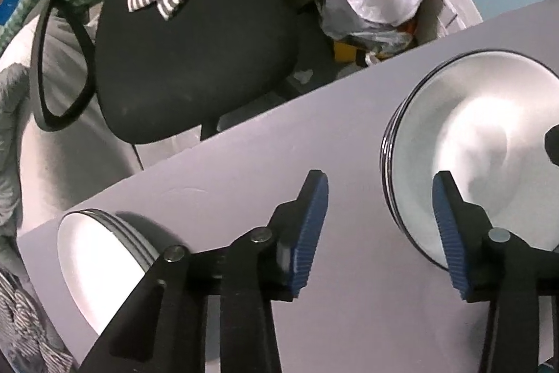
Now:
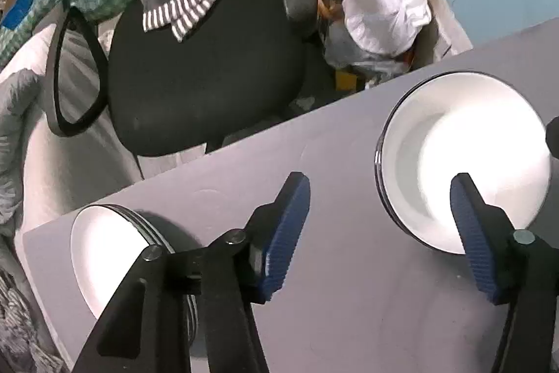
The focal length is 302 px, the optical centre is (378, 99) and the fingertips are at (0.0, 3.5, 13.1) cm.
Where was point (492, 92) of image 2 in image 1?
[525, 73]
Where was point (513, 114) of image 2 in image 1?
[545, 94]
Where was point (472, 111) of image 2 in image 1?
[499, 93]
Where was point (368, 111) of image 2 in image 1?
[375, 93]
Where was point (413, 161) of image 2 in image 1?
[428, 150]
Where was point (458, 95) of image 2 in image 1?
[482, 76]
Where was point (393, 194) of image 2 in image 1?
[401, 187]
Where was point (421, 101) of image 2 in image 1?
[438, 83]
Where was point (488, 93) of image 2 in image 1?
[516, 72]
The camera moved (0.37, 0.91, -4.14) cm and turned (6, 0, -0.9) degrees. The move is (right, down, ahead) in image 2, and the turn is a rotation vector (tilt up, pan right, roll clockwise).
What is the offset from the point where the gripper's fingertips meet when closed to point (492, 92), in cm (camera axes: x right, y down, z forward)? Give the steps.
Same point in image 1: (525, 73)
Lens distortion: too large to triangulate
Depth ~ 19.0 cm
Right of the camera ~ 7.6 cm
Down from the camera ~ -0.4 cm
From the fingertips = (right, down, depth) - fingertips = (7.6, -0.4, 19.0) - (0.0, 3.5, 13.1) = (7.6, -3.9, 5.9) cm
Between the fingers? no
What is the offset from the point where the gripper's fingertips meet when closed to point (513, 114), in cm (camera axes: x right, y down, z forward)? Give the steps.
Same point in image 1: (545, 94)
Lens distortion: too large to triangulate
Depth ~ 18.8 cm
Right of the camera ~ 9.0 cm
Down from the camera ~ 1.0 cm
From the fingertips = (right, down, depth) - fingertips = (9.0, 1.0, 18.8) - (0.0, 3.5, 13.1) = (9.0, -2.5, 5.7) cm
Between the fingers? no
